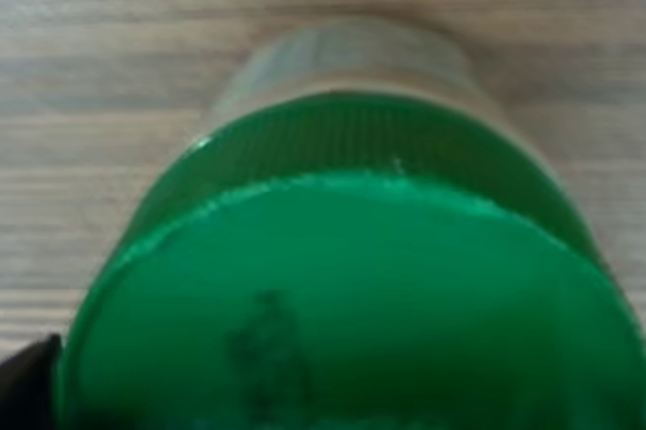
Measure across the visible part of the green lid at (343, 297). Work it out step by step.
Actual size: about 5.6 cm
Edge pixels: (86, 297), (620, 297)
Apparent size = 620 - 86 = 534 px
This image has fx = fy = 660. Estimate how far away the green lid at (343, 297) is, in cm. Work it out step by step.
Distance from the camera = focal length * actual size / apparent size = 660 * 5.6 / 534 = 6.9 cm
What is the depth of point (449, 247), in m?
0.07
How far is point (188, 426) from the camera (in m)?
0.07
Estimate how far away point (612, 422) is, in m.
0.07
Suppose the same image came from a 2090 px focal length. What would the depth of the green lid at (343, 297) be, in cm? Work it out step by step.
Distance from the camera = focal length * actual size / apparent size = 2090 * 5.6 / 534 = 21.9 cm
